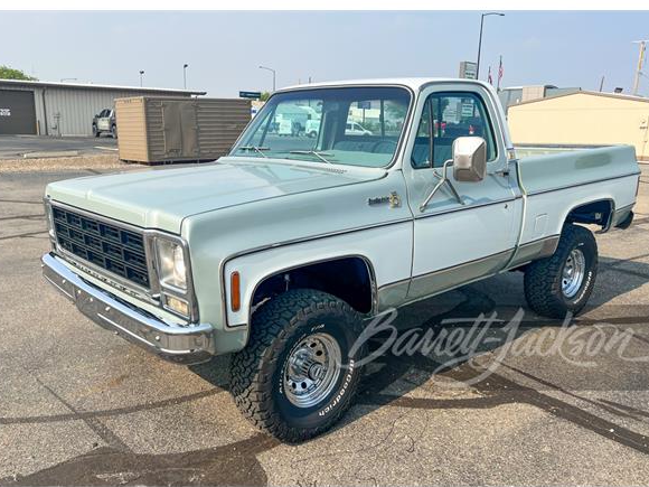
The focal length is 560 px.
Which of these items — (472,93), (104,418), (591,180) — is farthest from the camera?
(591,180)

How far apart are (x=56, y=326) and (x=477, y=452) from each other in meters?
3.63

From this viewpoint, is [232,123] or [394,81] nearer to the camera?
[394,81]

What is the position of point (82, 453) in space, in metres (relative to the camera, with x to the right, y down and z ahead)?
(-1.32, 1.15, 3.02)

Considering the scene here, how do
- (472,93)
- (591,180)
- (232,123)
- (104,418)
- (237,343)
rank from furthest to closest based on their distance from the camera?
1. (232,123)
2. (591,180)
3. (472,93)
4. (104,418)
5. (237,343)

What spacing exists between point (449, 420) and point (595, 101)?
2556 cm

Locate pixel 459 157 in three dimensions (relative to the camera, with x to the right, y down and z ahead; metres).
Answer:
(0.82, -0.52, 3.39)

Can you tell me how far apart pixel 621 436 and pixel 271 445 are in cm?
205

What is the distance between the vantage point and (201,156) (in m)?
19.5

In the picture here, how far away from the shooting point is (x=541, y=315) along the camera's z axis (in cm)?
514

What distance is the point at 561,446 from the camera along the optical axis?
314 centimetres

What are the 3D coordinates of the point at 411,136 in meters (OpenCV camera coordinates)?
(0.56, -0.69, 3.59)

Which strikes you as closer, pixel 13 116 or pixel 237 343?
pixel 237 343

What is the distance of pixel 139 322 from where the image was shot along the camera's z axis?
2848mm

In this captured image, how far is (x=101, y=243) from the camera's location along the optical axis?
3.28 meters

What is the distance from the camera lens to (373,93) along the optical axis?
154 inches

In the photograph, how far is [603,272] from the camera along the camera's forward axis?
6713 mm

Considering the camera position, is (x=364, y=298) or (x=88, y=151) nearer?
(x=364, y=298)

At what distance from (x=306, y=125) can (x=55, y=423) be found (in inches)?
103

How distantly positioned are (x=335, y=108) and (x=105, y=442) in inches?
105

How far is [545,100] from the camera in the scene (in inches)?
1064

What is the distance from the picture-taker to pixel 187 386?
12.4 ft

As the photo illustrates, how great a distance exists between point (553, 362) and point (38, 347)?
13.1 ft
